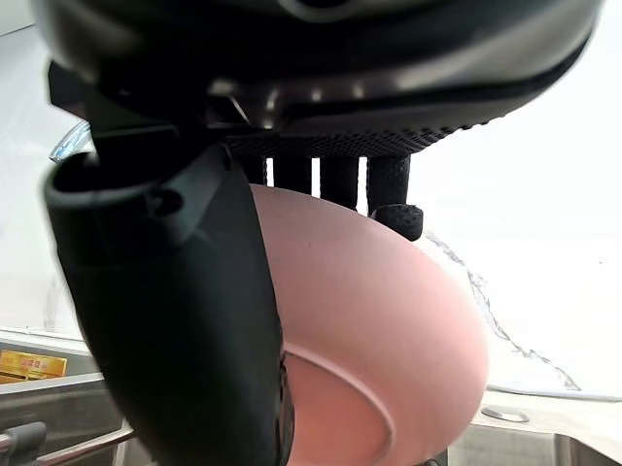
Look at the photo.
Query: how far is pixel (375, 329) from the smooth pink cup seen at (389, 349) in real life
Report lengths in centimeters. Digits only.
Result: 0.7
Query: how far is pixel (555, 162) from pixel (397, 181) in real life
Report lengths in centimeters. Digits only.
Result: 40.2
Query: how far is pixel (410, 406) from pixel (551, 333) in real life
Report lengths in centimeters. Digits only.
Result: 34.2
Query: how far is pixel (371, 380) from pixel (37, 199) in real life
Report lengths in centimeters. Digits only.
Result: 70.5
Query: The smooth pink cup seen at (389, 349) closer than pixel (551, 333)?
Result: yes
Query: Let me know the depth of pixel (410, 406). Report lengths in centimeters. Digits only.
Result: 8.8
